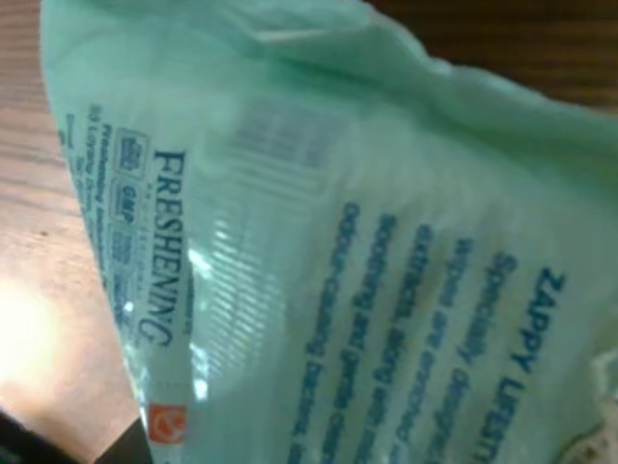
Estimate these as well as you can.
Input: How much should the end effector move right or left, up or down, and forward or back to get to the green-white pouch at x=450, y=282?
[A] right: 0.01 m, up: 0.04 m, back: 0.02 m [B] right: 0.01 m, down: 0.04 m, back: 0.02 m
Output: A
